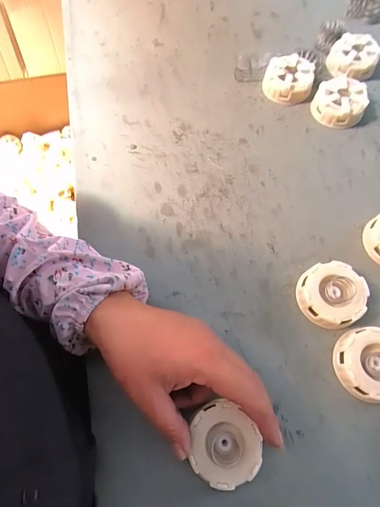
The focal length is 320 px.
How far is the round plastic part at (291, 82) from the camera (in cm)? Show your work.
Edges: (262, 79), (314, 79)
True size ≈ 6.8 cm
Size in the image = 314 − 262 = 52 px
Depth = focal length × true size / size in the image = 320 × 6.8 / 52 = 41.8 cm
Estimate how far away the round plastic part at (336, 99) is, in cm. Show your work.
Edges: (311, 102), (369, 102)
True size ≈ 7.3 cm
Size in the image = 369 − 311 = 58 px
Depth = focal length × true size / size in the image = 320 × 7.3 / 58 = 40.3 cm
